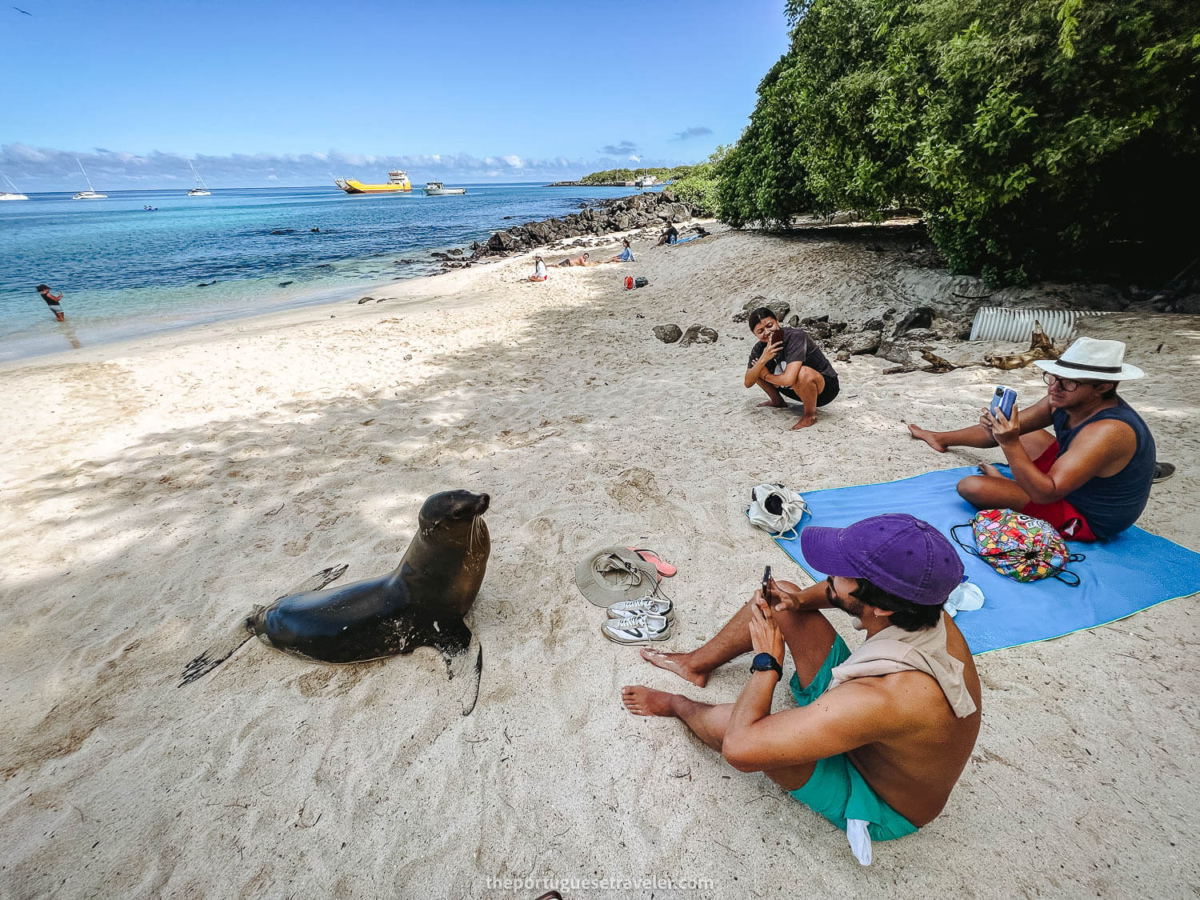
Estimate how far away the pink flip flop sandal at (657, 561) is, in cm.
368.9
